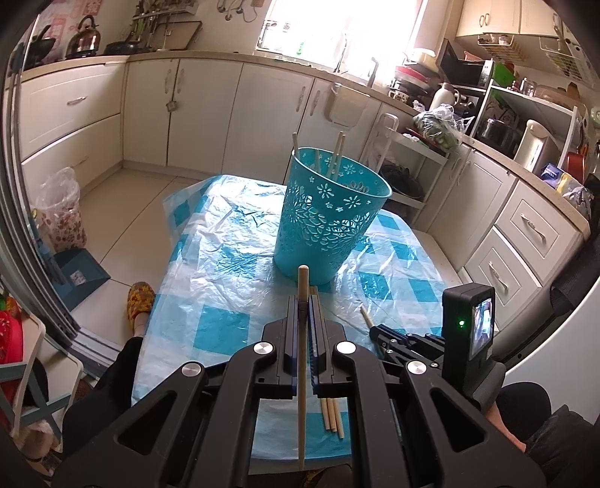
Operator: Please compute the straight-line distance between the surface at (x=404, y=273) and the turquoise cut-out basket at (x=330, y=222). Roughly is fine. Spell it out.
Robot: twenty-five centimetres
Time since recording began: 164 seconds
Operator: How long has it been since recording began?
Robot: 164 seconds
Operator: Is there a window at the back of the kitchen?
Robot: Yes, there is.
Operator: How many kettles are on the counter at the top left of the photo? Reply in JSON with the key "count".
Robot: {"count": 1}
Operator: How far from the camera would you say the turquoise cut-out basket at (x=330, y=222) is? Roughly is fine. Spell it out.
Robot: twenty-five centimetres
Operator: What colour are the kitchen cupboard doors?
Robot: White or cream
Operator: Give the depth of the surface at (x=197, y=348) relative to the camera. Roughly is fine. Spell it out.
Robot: twenty centimetres
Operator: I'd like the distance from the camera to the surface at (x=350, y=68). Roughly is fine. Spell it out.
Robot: one hundred thirty centimetres
